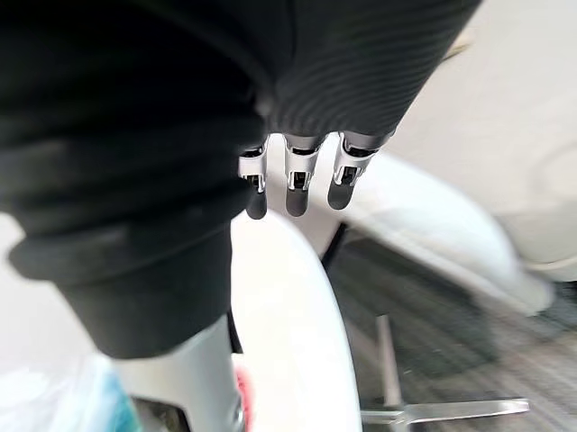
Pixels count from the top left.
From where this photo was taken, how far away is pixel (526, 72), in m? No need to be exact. 0.26 m
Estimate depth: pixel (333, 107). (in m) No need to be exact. 0.07 m
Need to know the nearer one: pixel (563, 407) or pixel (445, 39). pixel (445, 39)
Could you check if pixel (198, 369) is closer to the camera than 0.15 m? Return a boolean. true
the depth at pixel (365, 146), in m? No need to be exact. 0.10 m
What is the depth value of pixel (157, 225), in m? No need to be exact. 0.05 m
